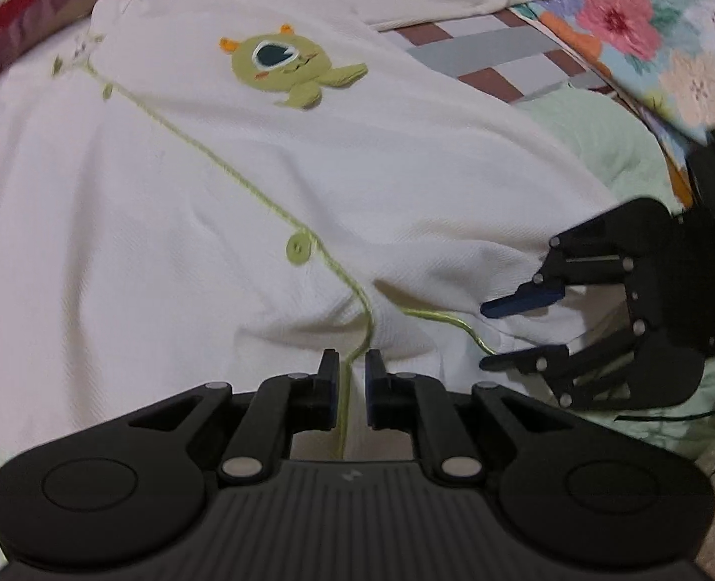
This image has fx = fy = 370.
the surface at x=168, y=97 z-depth: 0.288 m.
camera-to-surface at x=570, y=103 distance: 0.330 m.
depth of the surface at x=227, y=101: 0.292 m.
the surface at x=146, y=491 vs the surface at x=316, y=2 nearer camera: The surface at x=146, y=491.
closest to lens, the surface at x=400, y=226 or the surface at x=402, y=2: The surface at x=400, y=226.
